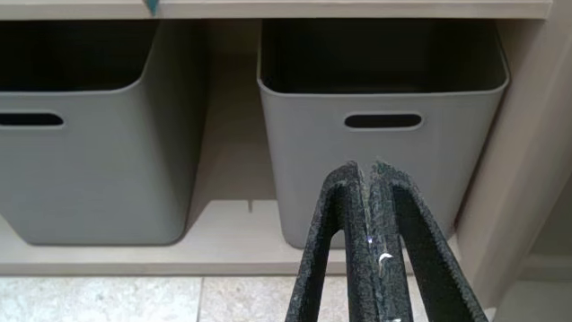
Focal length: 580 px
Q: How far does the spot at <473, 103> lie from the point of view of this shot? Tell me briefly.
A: Its depth is about 0.585 meters.
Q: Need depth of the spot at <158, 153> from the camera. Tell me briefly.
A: Close to 0.688 meters.
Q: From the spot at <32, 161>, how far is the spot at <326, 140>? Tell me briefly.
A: I'd say 0.333 meters.
